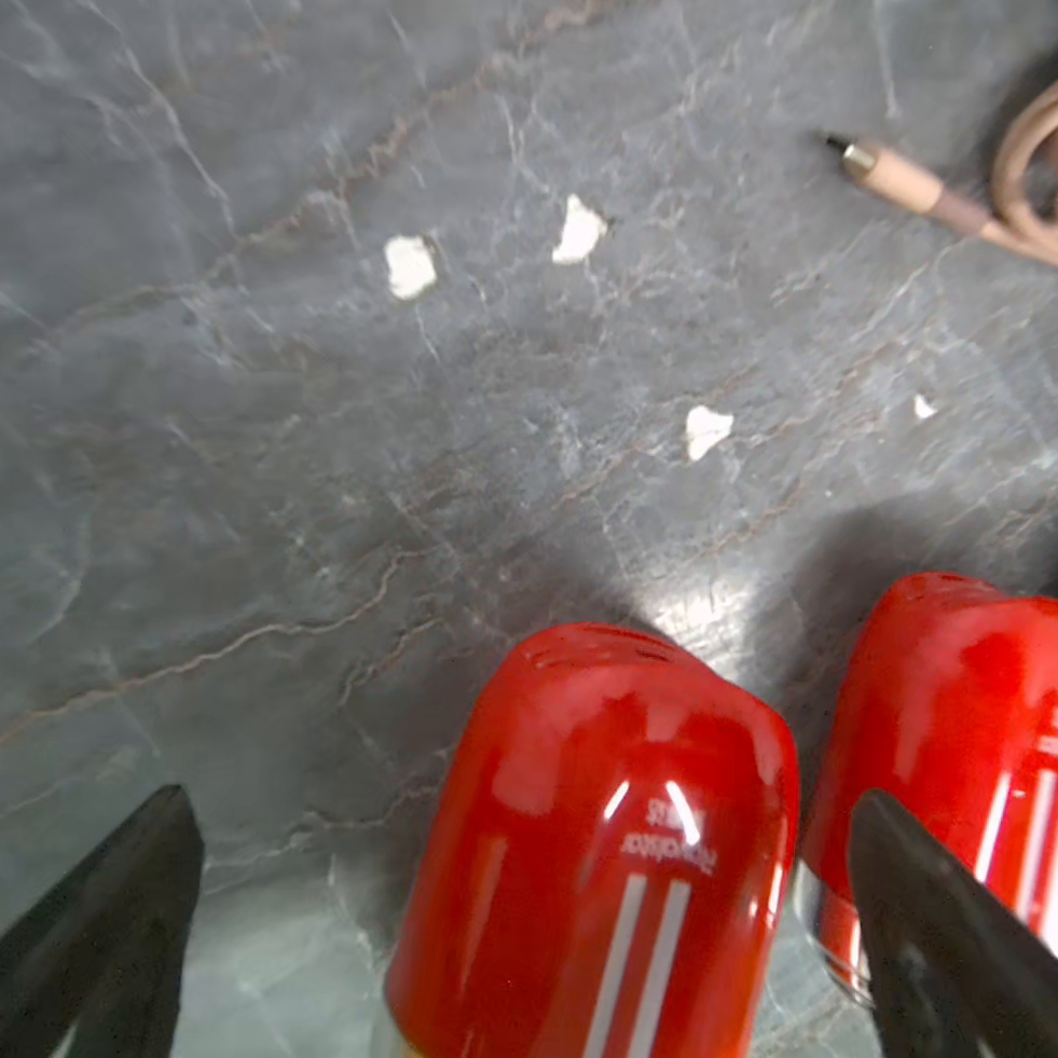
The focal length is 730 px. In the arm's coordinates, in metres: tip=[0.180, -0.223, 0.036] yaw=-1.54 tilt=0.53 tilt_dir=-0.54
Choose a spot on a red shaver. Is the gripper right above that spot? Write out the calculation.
Red shaver: at (595, 792)
Spot straight below the gripper: (527, 832)
Error right in the image ≈ 0.007 m
Error up in the image ≈ 0.007 m
Image right, in the arm's axes = (cos(yaw), sin(yaw)) = (cos(-1.54), sin(-1.54)) = (0.031, -1.000)
Image up, in the arm's axes = (-sin(yaw), cos(yaw)) = (1.000, 0.031)
Move = error right * image right + error up * image up = 0.007 * (0.031, -1.000) + 0.007 * (1.000, 0.031) = (0.007, -0.007) m
New position = tip + move = (0.180, -0.223) + (0.007, -0.007) = (0.187, -0.230) m
Length of the move = sqrt(0.007^2 + (-0.007)^2) = 0.010 m
Lined up (within 0.02 m)? 0.010 < 0.02, so yes
